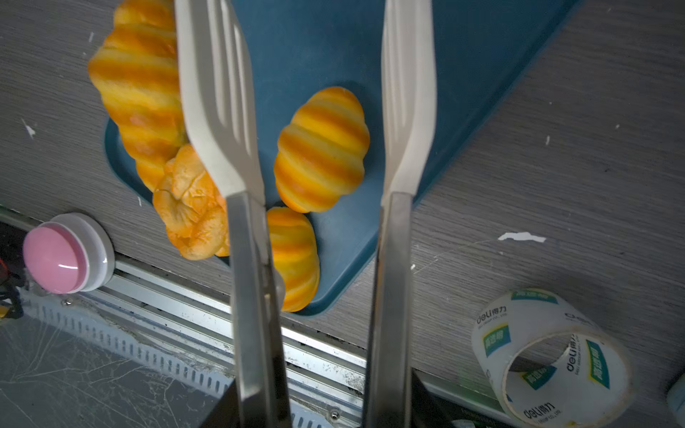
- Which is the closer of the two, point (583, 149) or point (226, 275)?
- point (583, 149)
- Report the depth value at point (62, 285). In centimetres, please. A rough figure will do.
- ~25 centimetres
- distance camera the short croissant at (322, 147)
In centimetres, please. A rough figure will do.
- ~16 centimetres
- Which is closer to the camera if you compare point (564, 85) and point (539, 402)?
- point (564, 85)
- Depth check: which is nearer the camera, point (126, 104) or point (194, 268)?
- point (126, 104)
